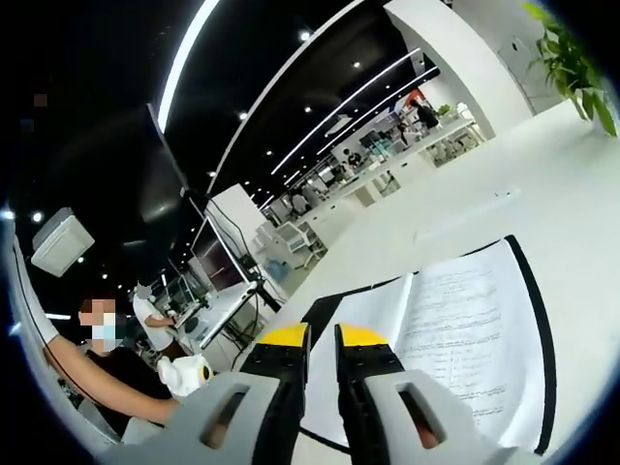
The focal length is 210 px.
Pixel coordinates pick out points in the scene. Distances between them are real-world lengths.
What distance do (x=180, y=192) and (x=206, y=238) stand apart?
8.94 inches

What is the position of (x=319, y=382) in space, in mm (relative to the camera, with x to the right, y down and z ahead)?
(0, 222, 256)

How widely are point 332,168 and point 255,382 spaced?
17.558 ft

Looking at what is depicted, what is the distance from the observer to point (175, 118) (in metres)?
1.88

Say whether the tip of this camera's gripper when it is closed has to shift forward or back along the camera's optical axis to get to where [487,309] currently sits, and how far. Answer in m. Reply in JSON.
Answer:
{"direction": "forward", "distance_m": 0.042}

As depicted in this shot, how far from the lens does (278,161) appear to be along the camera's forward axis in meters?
5.26

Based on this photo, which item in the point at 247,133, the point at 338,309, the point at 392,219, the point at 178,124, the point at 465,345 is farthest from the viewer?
the point at 247,133

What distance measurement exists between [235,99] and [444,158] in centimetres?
397.7

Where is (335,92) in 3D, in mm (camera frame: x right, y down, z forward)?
(378, -3266, 3791)

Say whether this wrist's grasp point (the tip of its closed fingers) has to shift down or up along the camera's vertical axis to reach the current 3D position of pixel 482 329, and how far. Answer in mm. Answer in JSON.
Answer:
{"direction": "down", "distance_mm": 39}

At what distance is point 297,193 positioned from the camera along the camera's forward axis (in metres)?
5.13

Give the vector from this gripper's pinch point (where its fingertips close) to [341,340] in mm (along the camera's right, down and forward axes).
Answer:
(7, -13, -38)

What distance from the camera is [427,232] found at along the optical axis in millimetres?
445

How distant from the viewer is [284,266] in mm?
4098

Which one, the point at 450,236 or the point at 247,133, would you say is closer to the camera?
the point at 450,236

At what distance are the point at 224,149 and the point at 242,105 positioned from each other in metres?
1.06

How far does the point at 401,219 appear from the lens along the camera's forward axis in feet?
2.10

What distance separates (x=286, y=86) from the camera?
286.3 cm

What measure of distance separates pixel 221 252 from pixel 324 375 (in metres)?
0.47

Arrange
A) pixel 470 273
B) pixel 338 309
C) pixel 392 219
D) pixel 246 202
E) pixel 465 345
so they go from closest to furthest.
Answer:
1. pixel 465 345
2. pixel 470 273
3. pixel 338 309
4. pixel 392 219
5. pixel 246 202

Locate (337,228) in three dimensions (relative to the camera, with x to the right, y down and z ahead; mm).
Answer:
(269, -125, 2945)

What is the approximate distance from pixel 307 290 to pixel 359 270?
0.21 metres

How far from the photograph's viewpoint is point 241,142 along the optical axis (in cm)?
370.4

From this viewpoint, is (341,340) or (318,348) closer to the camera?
(341,340)

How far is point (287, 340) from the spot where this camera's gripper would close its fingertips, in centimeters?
5.2

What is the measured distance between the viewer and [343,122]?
16.620 ft

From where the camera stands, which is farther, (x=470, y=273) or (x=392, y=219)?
(x=392, y=219)
